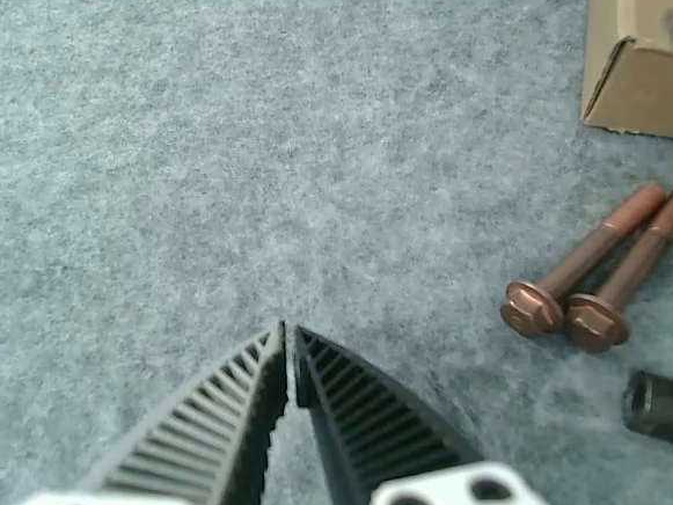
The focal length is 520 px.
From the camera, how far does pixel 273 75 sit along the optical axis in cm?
22.7

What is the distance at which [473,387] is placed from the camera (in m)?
0.16

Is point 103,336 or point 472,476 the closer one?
point 472,476

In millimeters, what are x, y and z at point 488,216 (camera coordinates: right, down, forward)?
(54, -13, 186)

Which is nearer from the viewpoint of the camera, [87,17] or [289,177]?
[289,177]

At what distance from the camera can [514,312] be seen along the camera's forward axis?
6.31 inches

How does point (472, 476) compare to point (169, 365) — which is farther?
point (169, 365)

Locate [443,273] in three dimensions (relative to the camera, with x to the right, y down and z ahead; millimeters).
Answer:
(37, 7, 179)

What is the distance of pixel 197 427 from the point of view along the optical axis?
0.09 meters

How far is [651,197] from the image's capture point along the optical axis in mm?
176

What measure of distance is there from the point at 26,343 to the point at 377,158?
0.473 feet

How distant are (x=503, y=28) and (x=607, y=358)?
5.65 inches

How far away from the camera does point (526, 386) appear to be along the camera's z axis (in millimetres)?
160

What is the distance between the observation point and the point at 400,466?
0.275ft

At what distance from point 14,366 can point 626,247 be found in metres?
0.21

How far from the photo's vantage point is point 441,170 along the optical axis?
0.645 feet

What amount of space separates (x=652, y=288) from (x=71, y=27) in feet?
0.91
